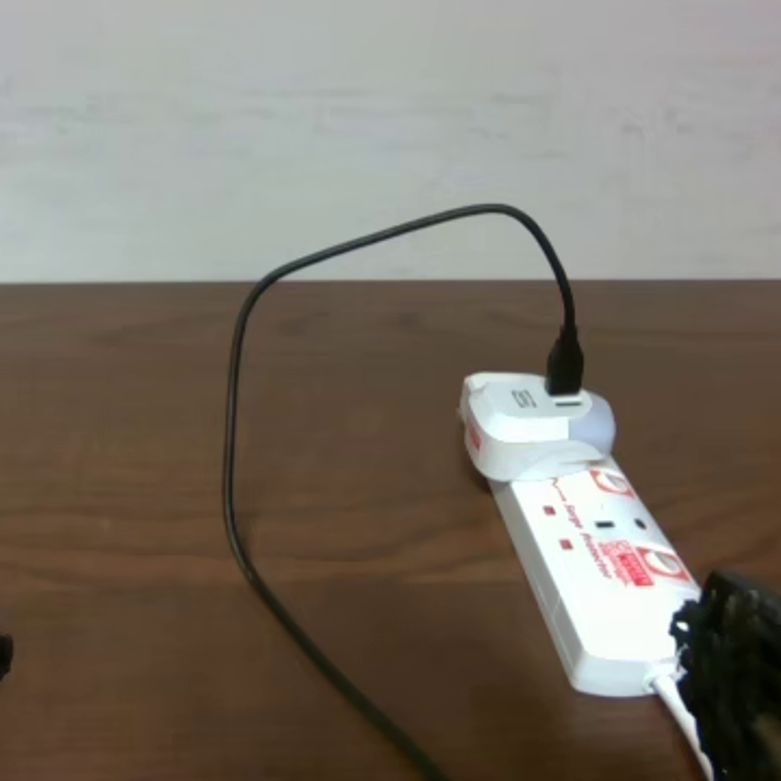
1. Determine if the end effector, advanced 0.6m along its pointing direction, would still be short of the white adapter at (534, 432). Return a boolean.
false
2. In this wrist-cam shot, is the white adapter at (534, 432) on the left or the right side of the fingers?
right
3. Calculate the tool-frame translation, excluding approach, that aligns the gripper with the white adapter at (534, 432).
right: 0.099m; down: 0.088m
